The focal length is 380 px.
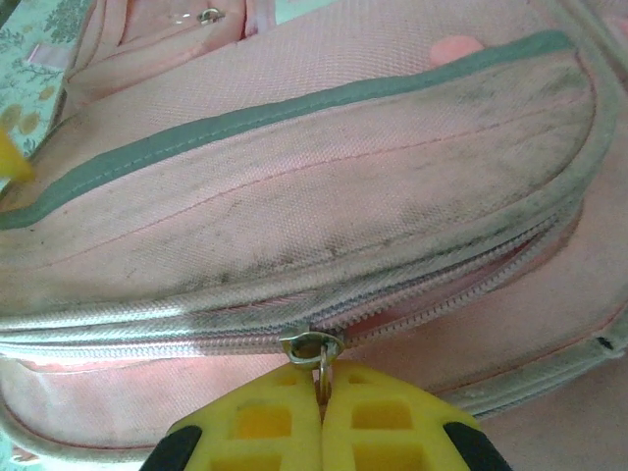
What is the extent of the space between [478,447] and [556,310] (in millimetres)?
80

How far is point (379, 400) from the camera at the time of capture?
0.234 ft

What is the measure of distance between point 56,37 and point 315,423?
0.564 metres

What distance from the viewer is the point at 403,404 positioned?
0.229 ft

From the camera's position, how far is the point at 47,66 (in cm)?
43.8

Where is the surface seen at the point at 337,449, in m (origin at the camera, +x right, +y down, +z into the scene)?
(0.003, 0.032, 0.057)

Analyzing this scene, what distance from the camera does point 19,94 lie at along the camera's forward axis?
0.438 m

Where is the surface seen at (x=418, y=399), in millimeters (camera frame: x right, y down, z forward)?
(19, 30, 70)

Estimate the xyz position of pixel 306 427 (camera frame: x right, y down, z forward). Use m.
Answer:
(-0.002, 0.031, 0.062)

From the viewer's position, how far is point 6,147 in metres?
0.146

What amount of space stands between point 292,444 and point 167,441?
20 millimetres

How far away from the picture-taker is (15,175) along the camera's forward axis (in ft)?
0.490

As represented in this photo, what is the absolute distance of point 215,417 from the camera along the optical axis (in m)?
0.066

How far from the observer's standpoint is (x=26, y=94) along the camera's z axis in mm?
433

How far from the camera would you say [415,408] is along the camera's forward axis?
0.068 m
